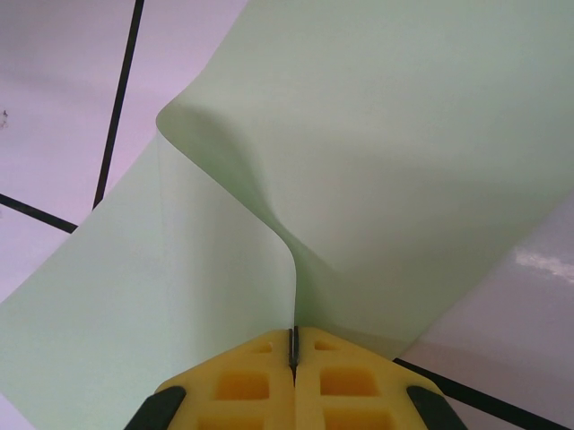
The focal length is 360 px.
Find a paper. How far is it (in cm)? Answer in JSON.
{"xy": [389, 134], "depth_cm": 8.7}
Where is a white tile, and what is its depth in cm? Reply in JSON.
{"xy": [503, 342], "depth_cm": 7.8}
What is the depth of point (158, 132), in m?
0.115
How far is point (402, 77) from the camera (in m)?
0.086
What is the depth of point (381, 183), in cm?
8.8
